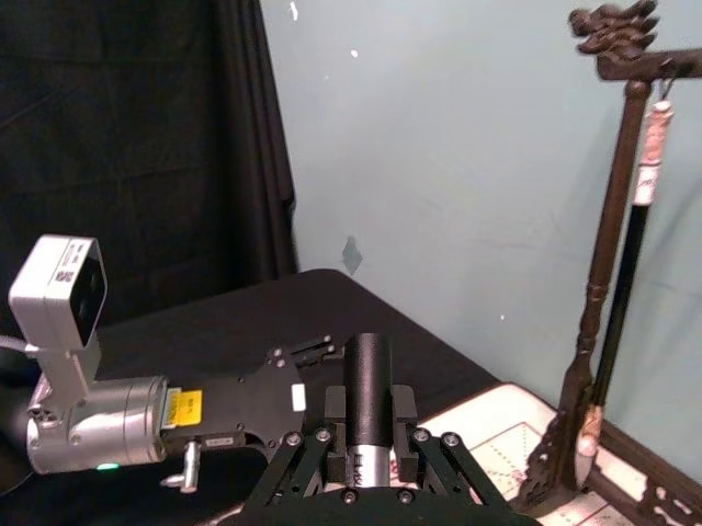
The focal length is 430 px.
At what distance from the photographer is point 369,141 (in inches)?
24.17

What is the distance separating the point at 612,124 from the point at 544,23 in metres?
0.104

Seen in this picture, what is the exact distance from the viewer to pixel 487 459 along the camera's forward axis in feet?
1.275

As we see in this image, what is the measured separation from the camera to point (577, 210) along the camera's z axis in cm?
36.9

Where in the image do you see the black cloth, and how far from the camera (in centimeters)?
(133, 144), 77.5 centimeters

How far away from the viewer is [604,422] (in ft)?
0.946

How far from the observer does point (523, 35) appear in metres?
0.373

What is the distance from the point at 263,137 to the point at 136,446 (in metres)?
0.699

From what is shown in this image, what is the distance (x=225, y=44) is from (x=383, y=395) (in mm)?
827

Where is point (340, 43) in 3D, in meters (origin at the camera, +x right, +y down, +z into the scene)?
(-0.011, -0.318, 0.619)

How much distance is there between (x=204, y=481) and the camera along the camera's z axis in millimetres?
392

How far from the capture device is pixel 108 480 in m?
0.401

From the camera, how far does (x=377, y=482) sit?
0.480 feet

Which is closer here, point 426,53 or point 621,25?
point 621,25

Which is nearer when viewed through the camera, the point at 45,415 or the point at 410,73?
the point at 45,415

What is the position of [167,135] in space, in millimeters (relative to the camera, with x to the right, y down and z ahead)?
(-341, -241, 808)

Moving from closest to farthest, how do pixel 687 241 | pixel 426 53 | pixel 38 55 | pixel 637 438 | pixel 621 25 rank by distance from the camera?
pixel 621 25 → pixel 687 241 → pixel 637 438 → pixel 426 53 → pixel 38 55

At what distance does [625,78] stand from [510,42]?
0.638 ft
